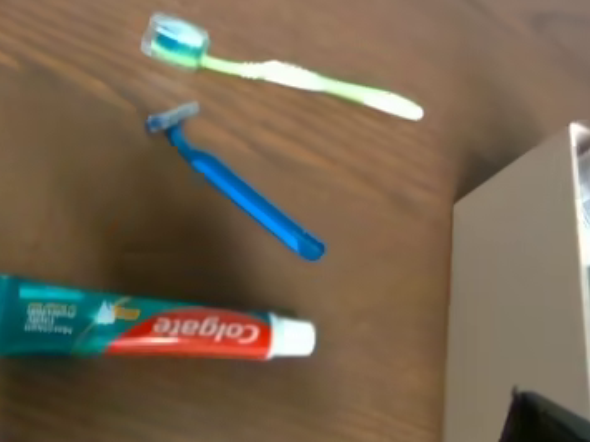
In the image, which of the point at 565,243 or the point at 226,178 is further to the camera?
the point at 226,178

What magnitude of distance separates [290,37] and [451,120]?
0.420ft

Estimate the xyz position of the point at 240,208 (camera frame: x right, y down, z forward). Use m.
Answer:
(-0.030, -0.007, 0.292)

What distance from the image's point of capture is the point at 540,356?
0.796 ft

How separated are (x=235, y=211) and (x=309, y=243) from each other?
44mm

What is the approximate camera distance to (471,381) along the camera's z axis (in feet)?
0.920

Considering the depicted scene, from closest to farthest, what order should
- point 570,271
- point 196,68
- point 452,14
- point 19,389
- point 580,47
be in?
point 19,389 < point 570,271 < point 196,68 < point 452,14 < point 580,47

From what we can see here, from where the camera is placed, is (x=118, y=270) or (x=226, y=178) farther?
(x=226, y=178)

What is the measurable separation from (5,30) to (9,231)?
0.121 metres

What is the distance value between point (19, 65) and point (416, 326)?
257mm

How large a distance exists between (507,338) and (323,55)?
0.704 ft

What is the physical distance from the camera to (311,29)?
380 millimetres

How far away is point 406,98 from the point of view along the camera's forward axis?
1.271 feet

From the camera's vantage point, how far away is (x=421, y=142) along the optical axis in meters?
0.373

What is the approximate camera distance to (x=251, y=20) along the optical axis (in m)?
0.360

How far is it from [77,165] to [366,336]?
6.85 inches

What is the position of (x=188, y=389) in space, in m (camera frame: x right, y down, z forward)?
(-0.048, 0.076, 0.239)

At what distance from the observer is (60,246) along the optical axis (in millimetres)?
242

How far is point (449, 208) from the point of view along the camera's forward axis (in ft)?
1.172

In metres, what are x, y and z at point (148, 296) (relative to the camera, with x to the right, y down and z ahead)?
(-0.070, 0.036, 0.249)

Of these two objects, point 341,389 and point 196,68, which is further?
point 196,68

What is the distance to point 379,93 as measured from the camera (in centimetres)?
37.0

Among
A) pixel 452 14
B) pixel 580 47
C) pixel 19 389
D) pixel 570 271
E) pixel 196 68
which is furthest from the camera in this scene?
pixel 580 47
